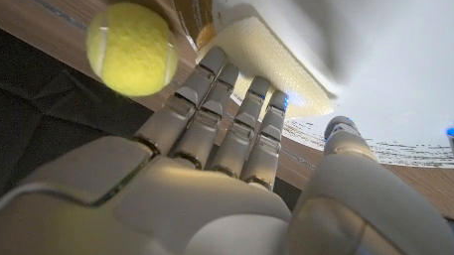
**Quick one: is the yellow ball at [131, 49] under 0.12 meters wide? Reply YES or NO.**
YES

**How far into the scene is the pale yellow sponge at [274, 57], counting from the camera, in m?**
Around 0.129 meters.

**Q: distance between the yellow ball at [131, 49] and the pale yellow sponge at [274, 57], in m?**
About 0.090 meters.

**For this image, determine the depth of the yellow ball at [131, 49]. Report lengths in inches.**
Its depth is about 5.5 inches.

